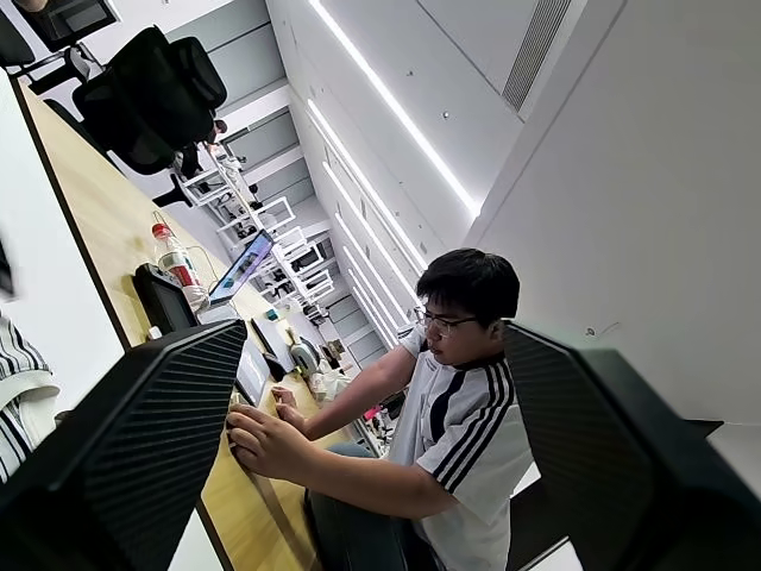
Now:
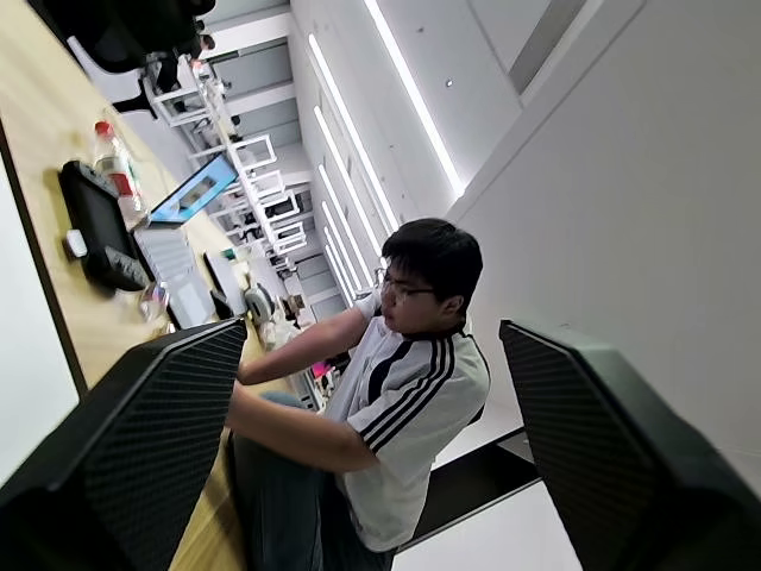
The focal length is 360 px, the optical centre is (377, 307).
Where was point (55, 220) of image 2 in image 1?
[137, 321]
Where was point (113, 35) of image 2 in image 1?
[143, 141]
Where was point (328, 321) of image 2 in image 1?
[376, 364]
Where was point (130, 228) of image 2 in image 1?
[195, 313]
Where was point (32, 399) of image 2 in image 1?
hidden
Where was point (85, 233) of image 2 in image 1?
[161, 327]
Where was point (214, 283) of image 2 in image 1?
[264, 346]
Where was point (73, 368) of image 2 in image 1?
hidden
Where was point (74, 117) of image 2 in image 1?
[133, 224]
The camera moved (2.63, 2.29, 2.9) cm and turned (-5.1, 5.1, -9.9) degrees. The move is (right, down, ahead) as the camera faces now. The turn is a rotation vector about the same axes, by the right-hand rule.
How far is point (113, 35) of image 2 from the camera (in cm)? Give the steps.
In image 1: (143, 141)
Lens distortion: small
Corrected for the turn = (143, 141) rotated by (5.1, -5.1, 9.9) degrees = (120, 42)
Parallax in x = 120 − 113 = 7 px, too small to triangulate
Depth by eye ≈ 139.8 cm
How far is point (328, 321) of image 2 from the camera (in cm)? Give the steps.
In image 1: (376, 364)
Lens distortion: small
Corrected for the turn = (376, 364) rotated by (5.1, -5.1, 9.9) degrees = (337, 328)
Parallax in x = 337 − 328 = 9 px, too small to triangulate
Depth by eye ≈ 98.2 cm
